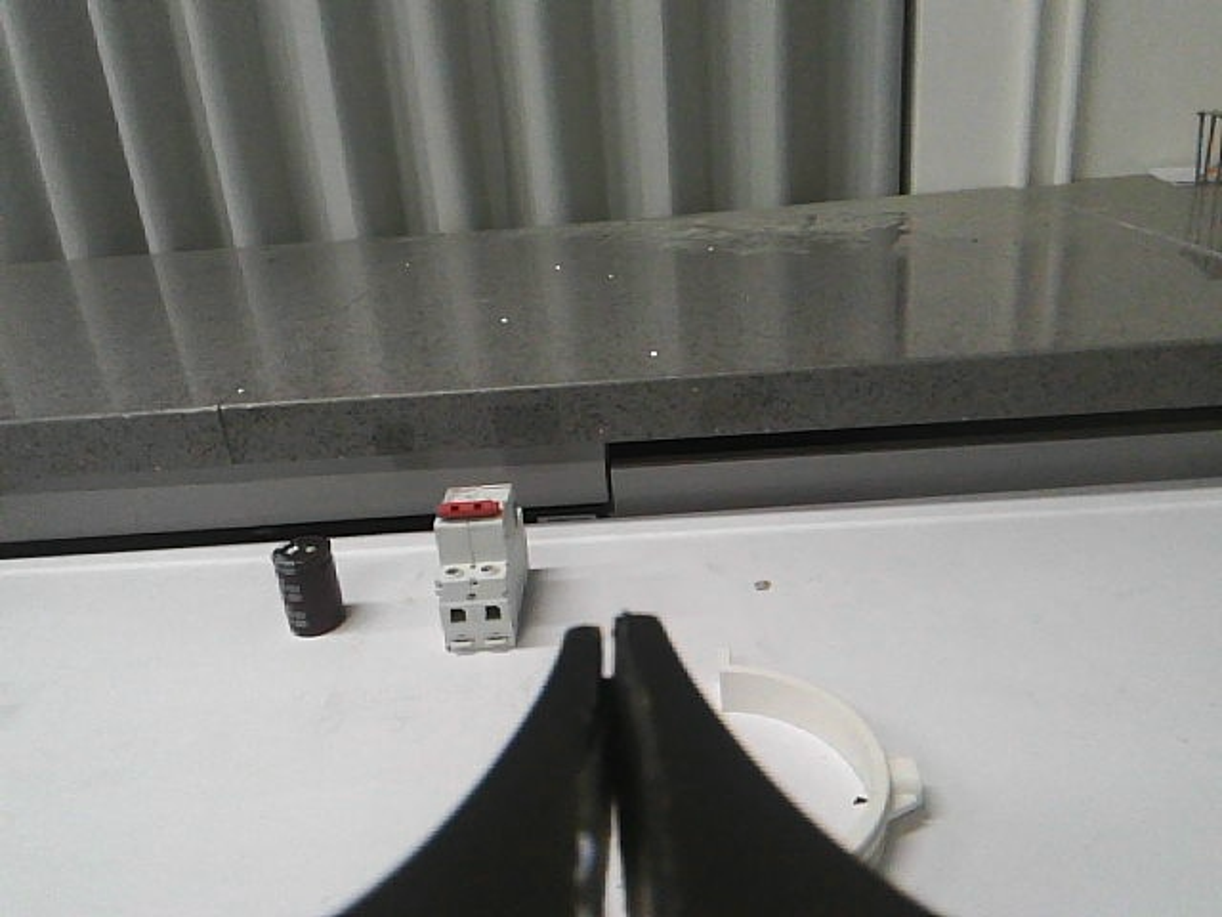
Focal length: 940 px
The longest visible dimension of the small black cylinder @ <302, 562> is 53 mm.
